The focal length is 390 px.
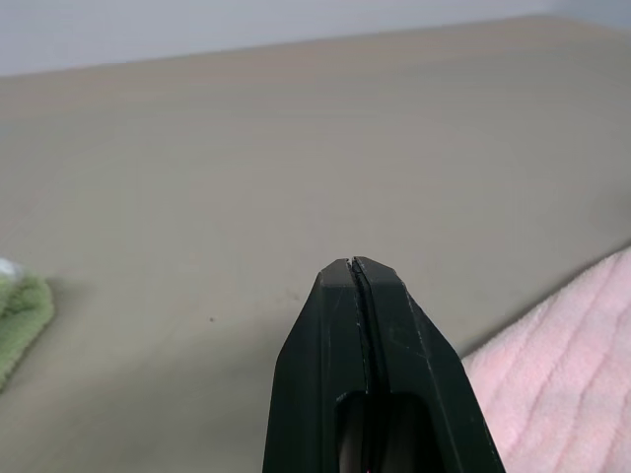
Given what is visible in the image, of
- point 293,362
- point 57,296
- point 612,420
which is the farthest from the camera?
point 57,296

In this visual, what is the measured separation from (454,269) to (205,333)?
0.13 metres

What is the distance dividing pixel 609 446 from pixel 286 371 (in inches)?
5.42

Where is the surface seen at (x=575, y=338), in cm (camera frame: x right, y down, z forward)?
(11.2, 4.3, 16.5)

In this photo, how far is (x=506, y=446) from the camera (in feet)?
0.44

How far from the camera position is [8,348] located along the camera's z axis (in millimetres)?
167

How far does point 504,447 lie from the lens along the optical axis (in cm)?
13.3

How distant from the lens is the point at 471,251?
21.7cm

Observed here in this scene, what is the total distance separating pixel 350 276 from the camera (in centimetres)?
8.4

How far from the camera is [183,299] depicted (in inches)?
7.76

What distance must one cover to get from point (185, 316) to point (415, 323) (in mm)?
145

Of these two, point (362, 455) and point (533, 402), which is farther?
point (533, 402)

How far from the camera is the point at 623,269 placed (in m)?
0.20

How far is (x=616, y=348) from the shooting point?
0.16 meters

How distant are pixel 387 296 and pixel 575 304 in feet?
0.49

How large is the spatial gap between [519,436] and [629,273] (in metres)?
0.12

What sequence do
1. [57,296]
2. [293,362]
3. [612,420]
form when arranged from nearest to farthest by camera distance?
[293,362] → [612,420] → [57,296]

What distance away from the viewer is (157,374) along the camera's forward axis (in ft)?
0.53

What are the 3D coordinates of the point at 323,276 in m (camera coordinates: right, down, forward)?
(0.002, 0.008, 0.083)

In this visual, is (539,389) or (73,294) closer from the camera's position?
(539,389)

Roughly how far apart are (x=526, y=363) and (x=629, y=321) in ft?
0.19

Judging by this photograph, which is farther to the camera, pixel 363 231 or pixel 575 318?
pixel 363 231

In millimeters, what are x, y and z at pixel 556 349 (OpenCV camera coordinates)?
(101, 47, 162)
